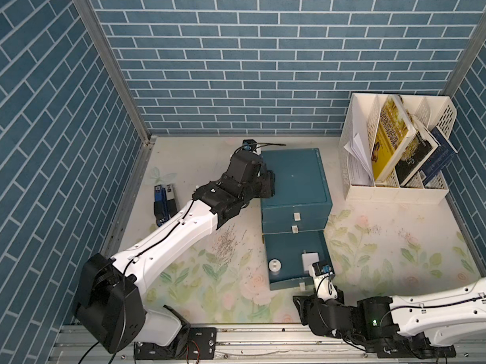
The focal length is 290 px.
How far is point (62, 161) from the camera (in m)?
0.78
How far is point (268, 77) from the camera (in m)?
1.06
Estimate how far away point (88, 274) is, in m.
0.42
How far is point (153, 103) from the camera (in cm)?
114.6
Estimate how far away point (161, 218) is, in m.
0.96
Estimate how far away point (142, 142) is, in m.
1.27
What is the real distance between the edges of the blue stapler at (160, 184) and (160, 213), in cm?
11.8
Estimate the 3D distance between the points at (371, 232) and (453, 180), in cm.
41.0
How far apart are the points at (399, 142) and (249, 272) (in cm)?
61.1
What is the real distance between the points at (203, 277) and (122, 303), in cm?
49.5
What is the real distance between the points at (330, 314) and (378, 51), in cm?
82.2
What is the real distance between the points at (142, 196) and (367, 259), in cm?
79.2
